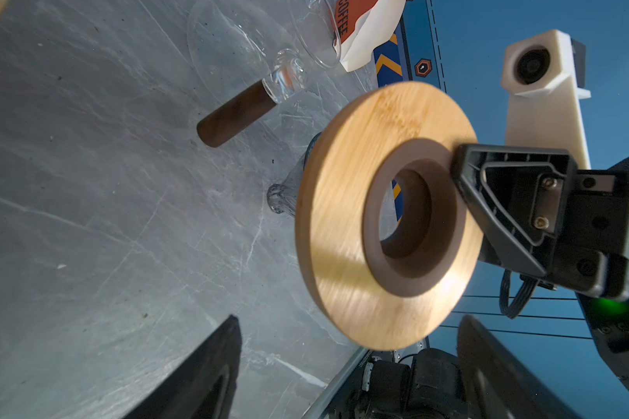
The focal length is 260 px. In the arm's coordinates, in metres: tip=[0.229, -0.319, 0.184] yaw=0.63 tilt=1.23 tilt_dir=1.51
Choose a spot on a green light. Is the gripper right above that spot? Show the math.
Green light: pixel (609, 308)
Spot straight below the gripper: (349, 332)
Gap right in the image: about 0.191 m
Gap up in the image: about -0.002 m
Image right, in the arm's axes = (cos(yaw), sin(yaw)) = (cos(0.63), sin(0.63)) = (0.808, 0.589)
Image up, in the arm's axes = (-sin(yaw), cos(yaw)) = (-0.589, 0.808)
Move = gap right * image right + gap up * image up = 0.191 * (0.808, 0.589) + (-0.002) * (-0.589, 0.808) = (0.156, 0.111) m
Target = tip + move = (0.229, -0.319) + (0.156, 0.111) = (0.385, -0.208) m
Length of the move = sqrt(0.156^2 + 0.111^2) = 0.191 m
Lined up (within 0.02 m)? 0.191 >= 0.02, so no
